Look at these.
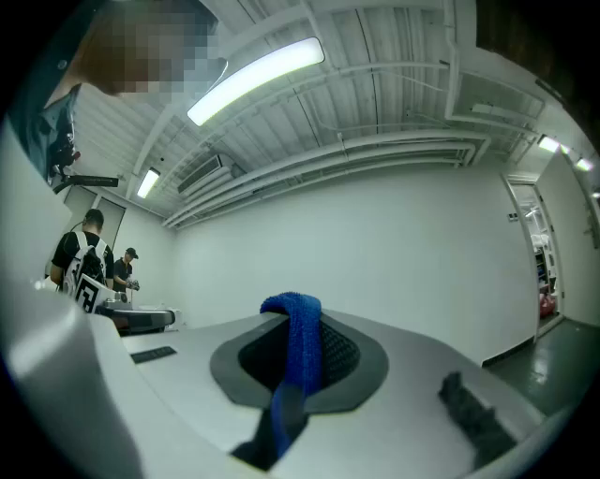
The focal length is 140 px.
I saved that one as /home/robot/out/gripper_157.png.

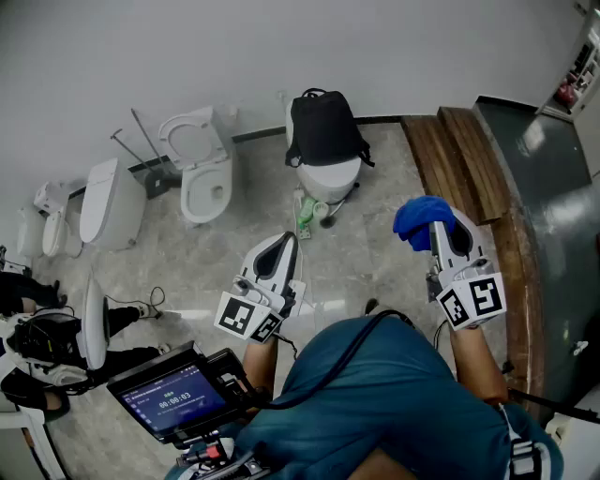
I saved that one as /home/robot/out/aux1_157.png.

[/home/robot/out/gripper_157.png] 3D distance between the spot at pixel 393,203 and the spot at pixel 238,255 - 2.06 m
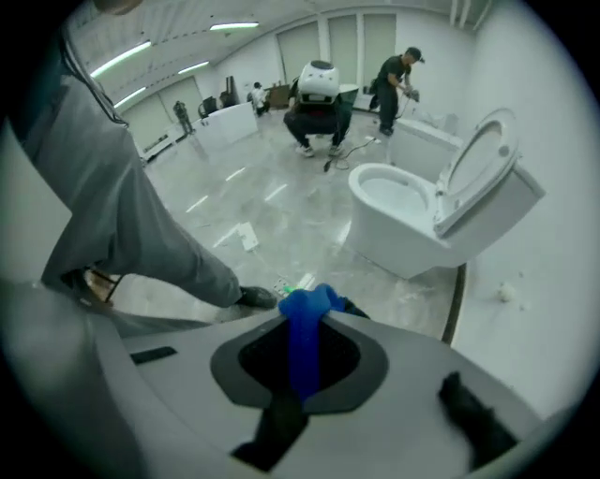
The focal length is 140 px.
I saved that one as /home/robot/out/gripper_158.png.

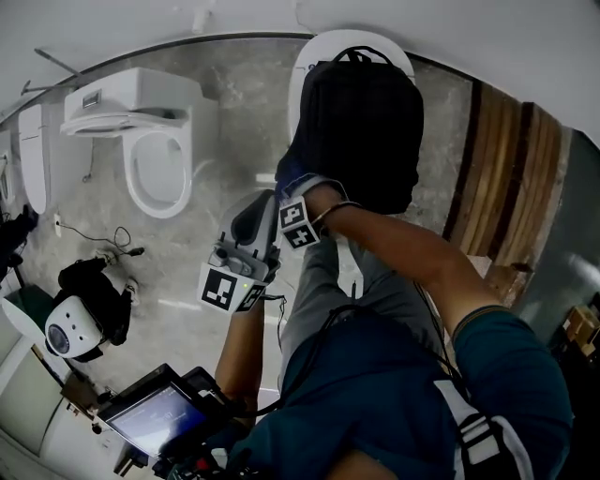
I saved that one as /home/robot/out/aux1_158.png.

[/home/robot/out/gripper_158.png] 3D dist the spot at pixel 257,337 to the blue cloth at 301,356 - 0.04 m
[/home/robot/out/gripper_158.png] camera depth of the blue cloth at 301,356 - 0.08 m
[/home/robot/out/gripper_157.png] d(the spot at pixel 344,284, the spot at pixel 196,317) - 2.51 m
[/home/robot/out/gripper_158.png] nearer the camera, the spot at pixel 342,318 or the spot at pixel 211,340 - the spot at pixel 211,340
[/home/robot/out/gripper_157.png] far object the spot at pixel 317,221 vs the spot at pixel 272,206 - the spot at pixel 272,206
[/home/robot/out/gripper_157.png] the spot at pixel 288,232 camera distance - 1.71 m
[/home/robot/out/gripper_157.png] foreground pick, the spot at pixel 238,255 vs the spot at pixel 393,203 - the spot at pixel 393,203
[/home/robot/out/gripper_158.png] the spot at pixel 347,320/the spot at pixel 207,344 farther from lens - the spot at pixel 347,320
